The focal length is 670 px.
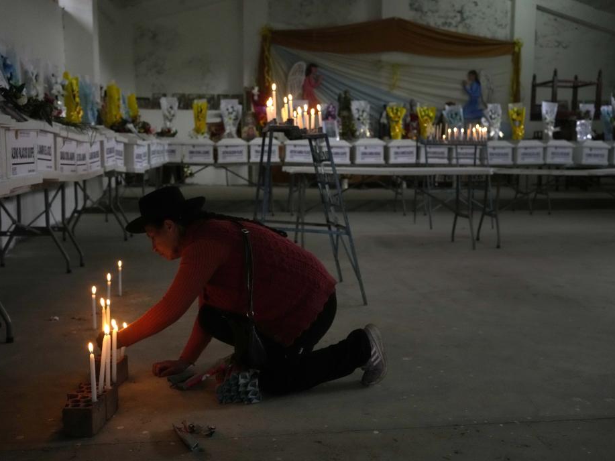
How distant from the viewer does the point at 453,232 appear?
6.78 m

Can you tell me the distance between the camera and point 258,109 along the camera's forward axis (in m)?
10.7

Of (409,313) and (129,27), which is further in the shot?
(129,27)

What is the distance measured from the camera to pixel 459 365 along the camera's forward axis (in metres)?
3.03

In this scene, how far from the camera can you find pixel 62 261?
5532mm

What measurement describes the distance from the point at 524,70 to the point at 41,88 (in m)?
11.7

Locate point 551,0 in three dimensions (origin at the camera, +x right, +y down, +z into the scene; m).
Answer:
(5.44, -5.13, 14.90)

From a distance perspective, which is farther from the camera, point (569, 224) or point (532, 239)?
point (569, 224)

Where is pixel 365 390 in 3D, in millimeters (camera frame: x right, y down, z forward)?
(238, 654, 2721)

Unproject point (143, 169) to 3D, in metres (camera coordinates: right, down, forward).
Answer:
(-1.71, -0.64, 7.00)

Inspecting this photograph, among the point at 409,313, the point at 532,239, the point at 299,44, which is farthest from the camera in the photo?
the point at 299,44

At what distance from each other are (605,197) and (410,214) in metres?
4.08

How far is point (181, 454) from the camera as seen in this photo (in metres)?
2.15

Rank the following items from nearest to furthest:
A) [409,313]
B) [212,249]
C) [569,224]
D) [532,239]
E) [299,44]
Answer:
[212,249] → [409,313] → [532,239] → [569,224] → [299,44]

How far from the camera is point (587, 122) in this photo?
32.5 feet

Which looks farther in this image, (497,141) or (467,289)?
(497,141)

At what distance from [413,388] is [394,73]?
12518mm

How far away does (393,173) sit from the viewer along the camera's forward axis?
231 inches

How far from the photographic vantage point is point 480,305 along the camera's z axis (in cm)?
417

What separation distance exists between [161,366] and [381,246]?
3840mm

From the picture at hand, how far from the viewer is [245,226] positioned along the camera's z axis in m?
2.68

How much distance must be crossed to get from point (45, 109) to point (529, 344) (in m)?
3.14

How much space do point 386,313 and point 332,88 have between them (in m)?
11.0
